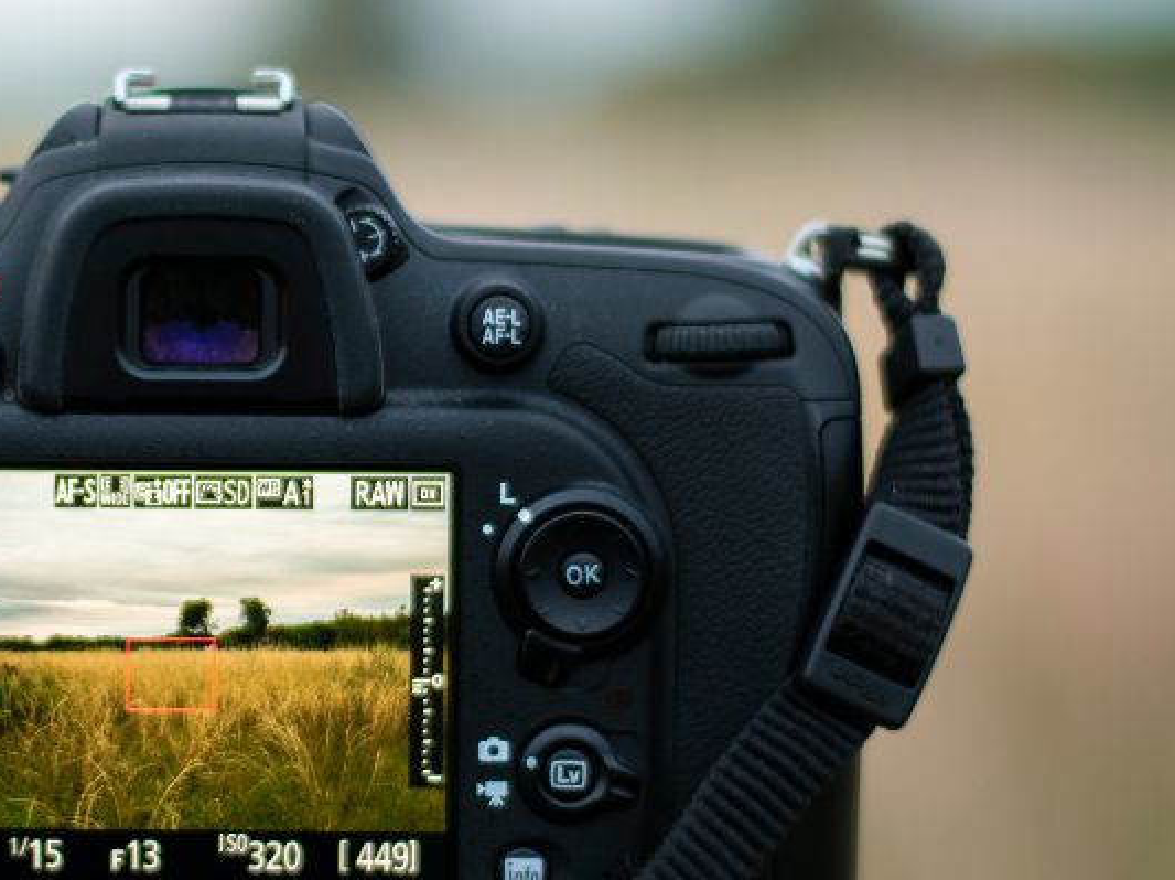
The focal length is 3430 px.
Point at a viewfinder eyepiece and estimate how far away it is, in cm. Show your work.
Location: (201, 312)
Opposite edges: (128, 309), (274, 316)
Size in pixels = sqrt((274 - 128)^2 + (316 - 309)^2) = 146 px
Physical size ≈ 1.7 cm
Distance from the camera = focal length * physical size / size in pixels = 3430 * 1.7 / 146 = 39.9 cm
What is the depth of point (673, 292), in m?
0.41
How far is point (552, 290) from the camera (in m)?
0.41
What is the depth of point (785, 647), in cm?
41.1
